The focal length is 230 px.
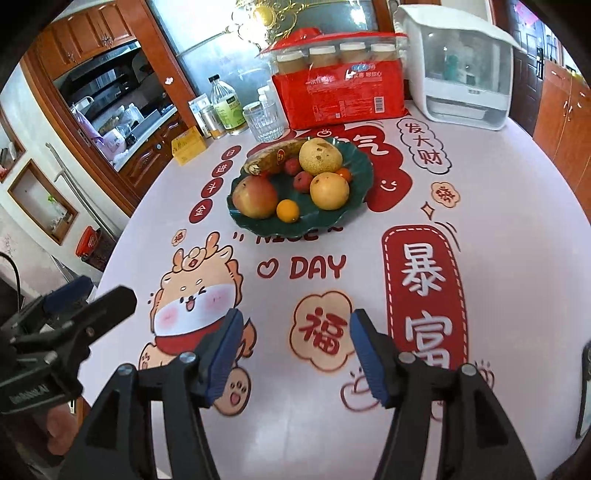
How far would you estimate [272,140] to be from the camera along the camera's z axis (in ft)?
1.623

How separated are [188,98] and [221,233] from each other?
570 mm

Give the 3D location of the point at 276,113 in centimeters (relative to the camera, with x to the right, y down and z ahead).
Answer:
(-4.8, -33.3, 45.7)

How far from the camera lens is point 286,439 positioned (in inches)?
6.98

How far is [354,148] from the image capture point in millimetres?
351

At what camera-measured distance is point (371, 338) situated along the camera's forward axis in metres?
0.090

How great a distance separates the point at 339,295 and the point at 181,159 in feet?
1.986

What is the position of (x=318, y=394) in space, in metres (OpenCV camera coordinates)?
(0.023, 0.144, 0.199)

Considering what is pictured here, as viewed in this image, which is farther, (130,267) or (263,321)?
(130,267)

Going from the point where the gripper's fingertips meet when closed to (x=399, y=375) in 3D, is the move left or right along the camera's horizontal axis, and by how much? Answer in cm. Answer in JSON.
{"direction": "right", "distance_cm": 3.7}

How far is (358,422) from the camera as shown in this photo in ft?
0.561

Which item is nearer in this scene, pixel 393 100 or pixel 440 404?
pixel 440 404

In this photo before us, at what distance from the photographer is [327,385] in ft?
0.661

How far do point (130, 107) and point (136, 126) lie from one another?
170 mm

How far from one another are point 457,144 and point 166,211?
2.167 ft

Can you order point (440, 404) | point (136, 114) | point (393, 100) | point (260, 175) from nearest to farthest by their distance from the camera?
point (440, 404) → point (260, 175) → point (393, 100) → point (136, 114)

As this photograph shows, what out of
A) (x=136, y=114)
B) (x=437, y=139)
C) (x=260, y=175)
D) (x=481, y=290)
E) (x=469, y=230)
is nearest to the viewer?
(x=481, y=290)

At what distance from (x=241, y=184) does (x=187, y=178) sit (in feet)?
0.978

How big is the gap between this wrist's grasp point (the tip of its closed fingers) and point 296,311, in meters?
0.130

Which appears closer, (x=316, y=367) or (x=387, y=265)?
(x=316, y=367)

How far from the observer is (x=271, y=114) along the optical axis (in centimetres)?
44.8

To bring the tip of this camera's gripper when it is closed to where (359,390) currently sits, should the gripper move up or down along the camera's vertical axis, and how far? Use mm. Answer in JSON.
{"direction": "down", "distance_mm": 100}

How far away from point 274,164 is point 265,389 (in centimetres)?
31.8

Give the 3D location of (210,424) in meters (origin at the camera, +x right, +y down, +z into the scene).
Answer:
(-0.104, 0.205, 0.200)

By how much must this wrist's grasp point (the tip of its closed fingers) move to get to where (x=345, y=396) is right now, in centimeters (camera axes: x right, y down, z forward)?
(4.8, 10.7, 6.1)

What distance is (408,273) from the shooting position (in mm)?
241

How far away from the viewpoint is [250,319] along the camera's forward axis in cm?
26.4
